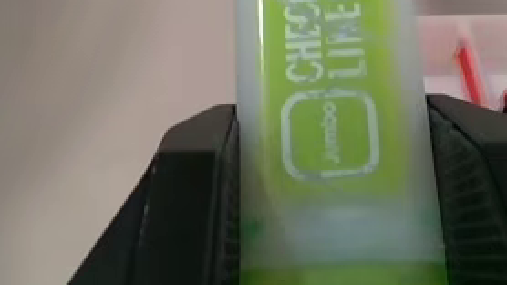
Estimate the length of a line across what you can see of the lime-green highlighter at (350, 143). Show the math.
True size: about 2.4 cm
Endpoints: (241, 143), (431, 143)
Size in pixels = 431 - 241 = 190 px
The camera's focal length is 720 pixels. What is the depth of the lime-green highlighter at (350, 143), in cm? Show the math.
Distance from the camera = focal length * true size / size in pixels = 720 * 2.4 / 190 = 9.1 cm
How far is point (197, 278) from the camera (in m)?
0.062
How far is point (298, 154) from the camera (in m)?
0.088
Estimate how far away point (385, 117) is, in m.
0.090
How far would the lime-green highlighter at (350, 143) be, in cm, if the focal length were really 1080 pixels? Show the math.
Distance from the camera = focal length * true size / size in pixels = 1080 * 2.4 / 190 = 13.6 cm
